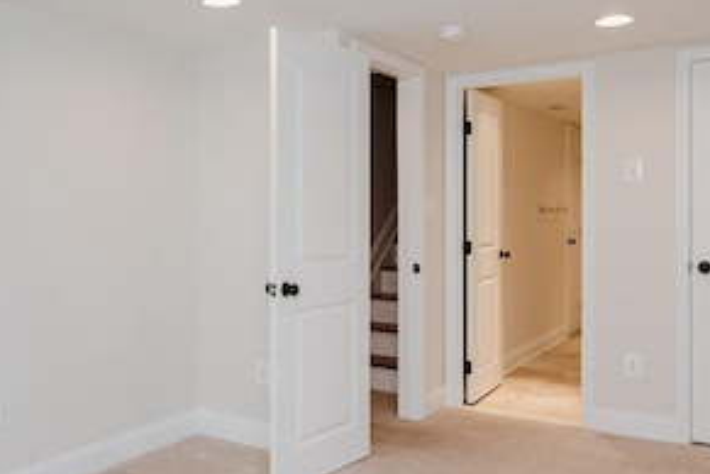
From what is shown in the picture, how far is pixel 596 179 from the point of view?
4.63 meters

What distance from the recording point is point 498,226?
18.5 ft

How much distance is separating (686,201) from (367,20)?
2057mm

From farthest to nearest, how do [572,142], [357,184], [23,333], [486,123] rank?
[572,142] > [486,123] > [357,184] > [23,333]

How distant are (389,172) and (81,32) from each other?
11.5 feet

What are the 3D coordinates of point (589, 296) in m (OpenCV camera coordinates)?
(1.30, 0.34, 4.67)

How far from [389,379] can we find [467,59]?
2.23 metres

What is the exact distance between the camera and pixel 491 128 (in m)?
5.41

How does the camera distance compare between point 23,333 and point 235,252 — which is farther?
point 235,252

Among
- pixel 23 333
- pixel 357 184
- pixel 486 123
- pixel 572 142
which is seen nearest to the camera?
pixel 23 333

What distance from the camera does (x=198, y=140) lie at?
13.8ft

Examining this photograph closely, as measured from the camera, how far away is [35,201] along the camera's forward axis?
3.23 meters

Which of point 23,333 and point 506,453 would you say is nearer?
point 23,333

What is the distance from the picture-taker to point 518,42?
417 centimetres

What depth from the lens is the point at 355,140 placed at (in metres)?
3.84

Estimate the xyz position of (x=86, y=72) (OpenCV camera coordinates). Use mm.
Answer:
(-1297, -796, 3480)

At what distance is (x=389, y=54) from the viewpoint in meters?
4.29

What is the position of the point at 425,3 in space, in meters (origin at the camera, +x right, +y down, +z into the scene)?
(0.29, -1.01, 3.37)

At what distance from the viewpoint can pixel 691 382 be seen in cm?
448

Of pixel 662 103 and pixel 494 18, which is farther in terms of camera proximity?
pixel 662 103

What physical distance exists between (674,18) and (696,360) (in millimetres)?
1826

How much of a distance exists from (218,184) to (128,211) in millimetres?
596

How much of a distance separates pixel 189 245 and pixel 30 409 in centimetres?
131
